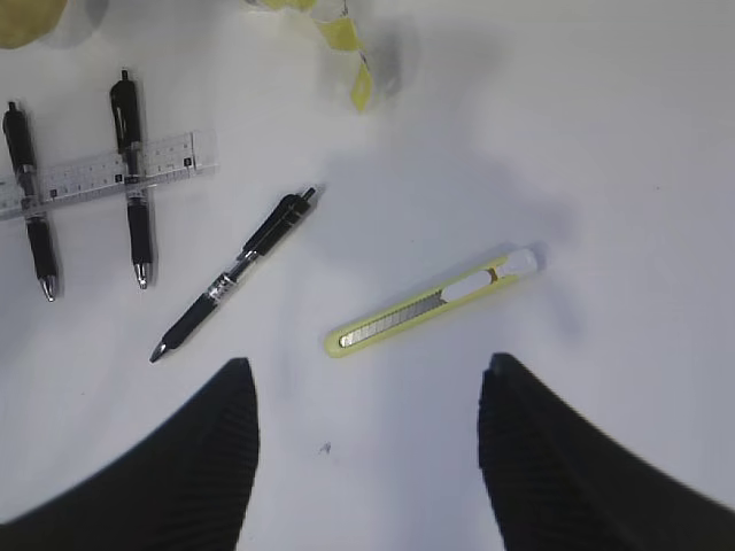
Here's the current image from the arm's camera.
If the hand keeps moving straight where it points, how far until the fingertips are level with the black pen at column 123, row 96 (centimeters)? Round it.
Answer: about 29cm
Looking down the gripper's axis, how far ahead of the tips is the yellow-green utility knife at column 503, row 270 (centimeters)? Round it.
Answer: about 17cm
Figure out if the end effector must move up or down in its own image frame to point at the black pen at column 123, row 96.
Answer: up
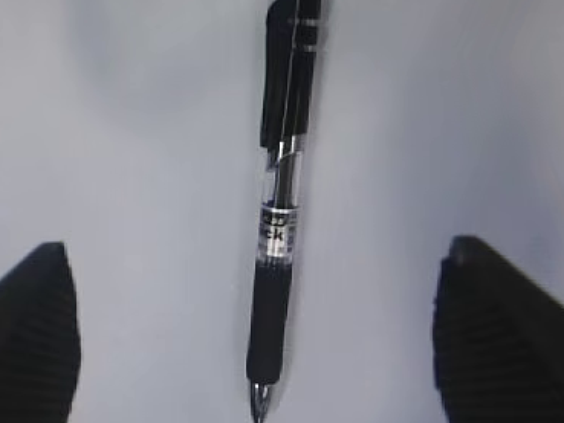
If the hand keeps moving straight where it points, how far until the fingertips are level with the pen (centimeters)? Round it.
Answer: about 11cm
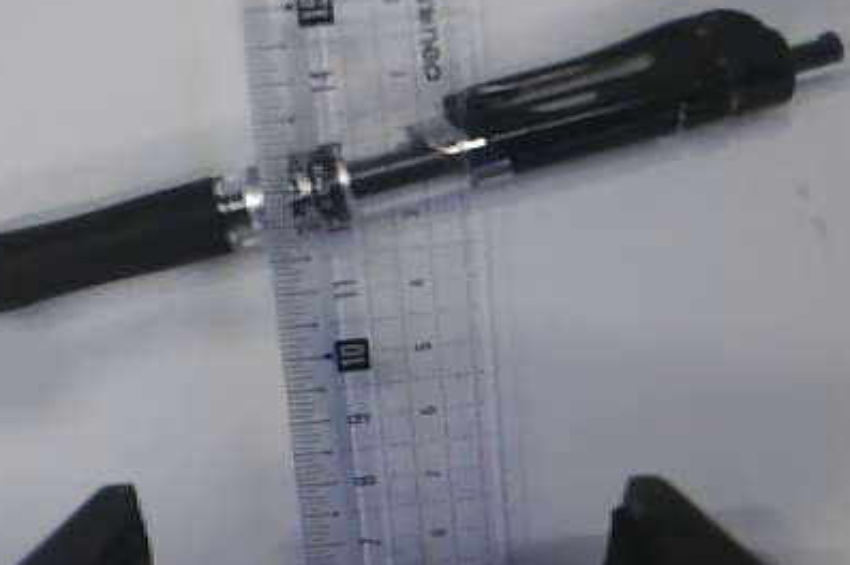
If the hand keeps moving straight where it points, how far until the fingertips are level with the pen at column 711, row 65 (centimeters)? Round it.
Answer: about 5cm
